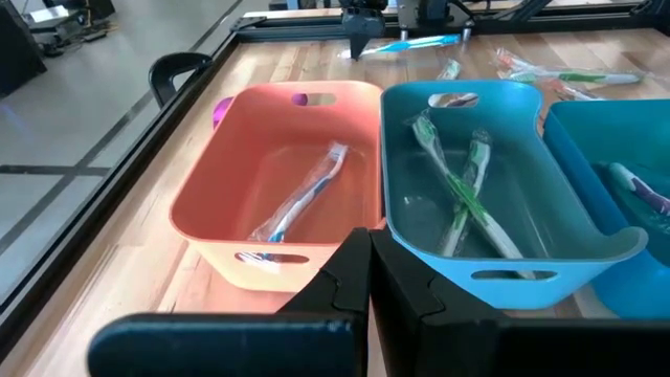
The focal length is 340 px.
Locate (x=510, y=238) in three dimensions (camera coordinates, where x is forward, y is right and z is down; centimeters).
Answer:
(27.6, 14.2, 3.8)

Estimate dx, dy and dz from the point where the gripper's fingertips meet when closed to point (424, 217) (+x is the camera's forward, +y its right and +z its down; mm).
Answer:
(192, 68, 4)

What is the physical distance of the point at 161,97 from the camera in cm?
51.4

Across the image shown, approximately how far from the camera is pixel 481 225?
0.273m

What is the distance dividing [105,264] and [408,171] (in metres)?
0.292

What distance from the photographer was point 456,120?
1.120 ft

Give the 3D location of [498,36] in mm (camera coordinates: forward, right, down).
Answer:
(583, 280, -269)

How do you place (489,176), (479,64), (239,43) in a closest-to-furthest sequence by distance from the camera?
(489,176) < (479,64) < (239,43)

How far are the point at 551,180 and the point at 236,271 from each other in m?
0.255

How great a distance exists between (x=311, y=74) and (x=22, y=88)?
10.887 ft

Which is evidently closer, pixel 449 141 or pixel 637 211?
pixel 637 211

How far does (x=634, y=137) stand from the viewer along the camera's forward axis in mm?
316

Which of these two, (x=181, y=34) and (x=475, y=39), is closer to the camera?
(x=475, y=39)

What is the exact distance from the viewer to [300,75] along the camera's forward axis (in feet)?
1.724

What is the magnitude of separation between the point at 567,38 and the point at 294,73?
458mm

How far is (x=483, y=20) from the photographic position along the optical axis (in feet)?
1.900

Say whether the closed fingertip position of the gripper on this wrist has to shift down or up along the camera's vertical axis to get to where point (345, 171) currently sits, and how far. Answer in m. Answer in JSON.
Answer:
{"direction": "up", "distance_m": 0.040}

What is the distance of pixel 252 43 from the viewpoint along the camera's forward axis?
64.1 cm

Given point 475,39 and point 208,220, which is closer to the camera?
point 208,220

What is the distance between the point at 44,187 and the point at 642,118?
90.17 inches

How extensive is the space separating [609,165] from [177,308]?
1.323 feet

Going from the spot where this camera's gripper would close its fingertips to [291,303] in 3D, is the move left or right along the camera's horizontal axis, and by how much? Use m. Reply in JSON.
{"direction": "left", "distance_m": 0.018}

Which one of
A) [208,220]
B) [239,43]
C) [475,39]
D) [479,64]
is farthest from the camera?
[239,43]

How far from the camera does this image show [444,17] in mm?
584

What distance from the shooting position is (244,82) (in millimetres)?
524

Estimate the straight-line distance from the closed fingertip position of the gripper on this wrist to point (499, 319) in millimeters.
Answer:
74

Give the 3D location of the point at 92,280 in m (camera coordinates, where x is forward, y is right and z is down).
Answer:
(0.282, -0.206, 0.075)
